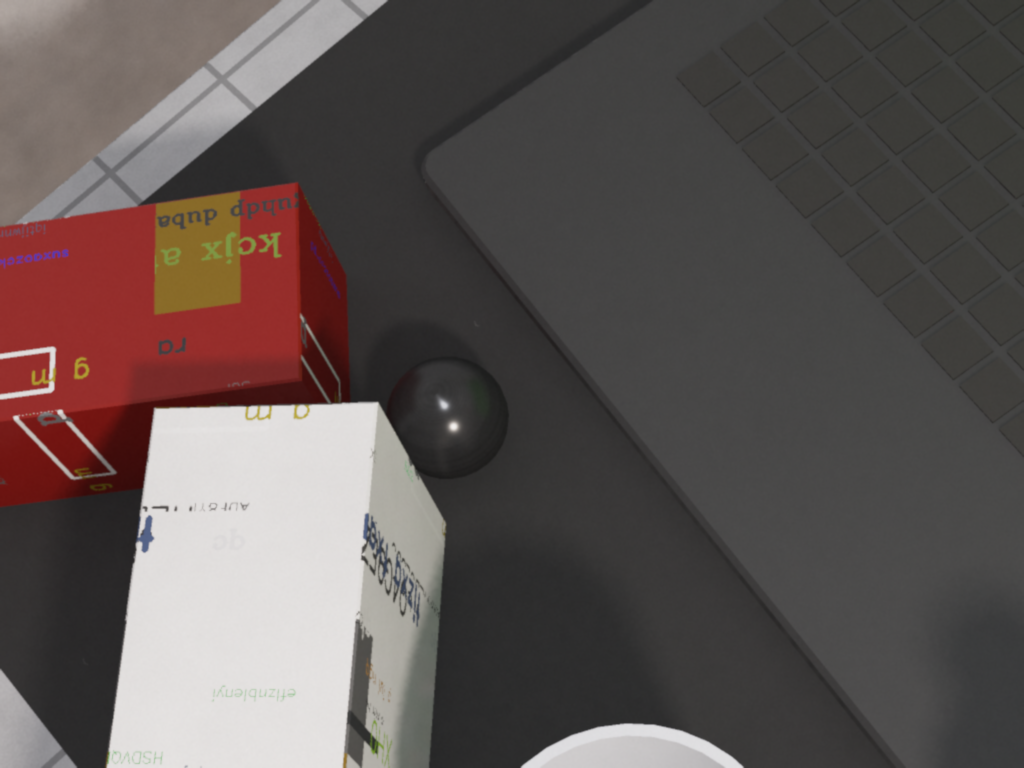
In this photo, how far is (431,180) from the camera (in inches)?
28.01

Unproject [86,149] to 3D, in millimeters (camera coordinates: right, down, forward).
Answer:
(-232, -128, 1111)

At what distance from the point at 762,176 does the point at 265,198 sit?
16.7 centimetres

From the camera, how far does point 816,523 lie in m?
0.634

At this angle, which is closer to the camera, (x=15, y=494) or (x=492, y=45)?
(x=15, y=494)

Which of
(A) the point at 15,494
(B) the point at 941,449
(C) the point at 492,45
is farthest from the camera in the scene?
(C) the point at 492,45

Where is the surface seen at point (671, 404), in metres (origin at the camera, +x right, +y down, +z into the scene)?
(0.052, 0.007, 0.659)

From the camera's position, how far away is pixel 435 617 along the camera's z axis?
2.127 ft

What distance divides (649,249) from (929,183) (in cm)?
9.5

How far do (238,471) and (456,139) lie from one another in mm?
186

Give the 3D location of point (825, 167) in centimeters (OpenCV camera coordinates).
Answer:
(10.5, -7.3, 68.6)

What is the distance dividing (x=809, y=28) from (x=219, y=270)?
22.4 centimetres

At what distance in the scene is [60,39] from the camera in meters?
1.041

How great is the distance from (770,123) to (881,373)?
10.2 cm

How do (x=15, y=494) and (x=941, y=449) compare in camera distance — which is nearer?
(x=941, y=449)

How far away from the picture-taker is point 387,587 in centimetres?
58.7

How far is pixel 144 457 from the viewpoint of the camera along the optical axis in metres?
0.670

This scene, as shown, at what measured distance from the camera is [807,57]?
0.705 meters

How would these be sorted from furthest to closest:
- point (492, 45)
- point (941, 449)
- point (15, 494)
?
point (492, 45), point (15, 494), point (941, 449)

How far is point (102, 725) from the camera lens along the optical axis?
659 mm

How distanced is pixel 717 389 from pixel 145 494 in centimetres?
19.0

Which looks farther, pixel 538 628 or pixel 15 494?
pixel 15 494

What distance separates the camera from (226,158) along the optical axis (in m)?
0.745
